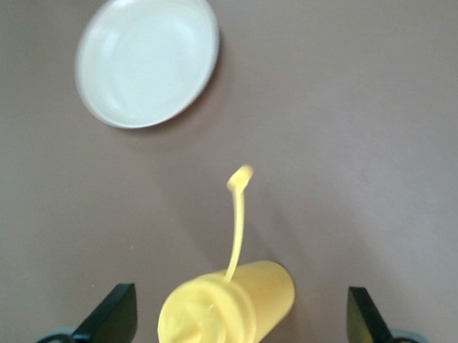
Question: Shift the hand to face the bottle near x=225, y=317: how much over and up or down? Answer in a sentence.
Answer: Move 16 mm left and 42 mm down.

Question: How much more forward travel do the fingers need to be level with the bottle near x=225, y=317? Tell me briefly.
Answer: 55 mm along the approach axis.

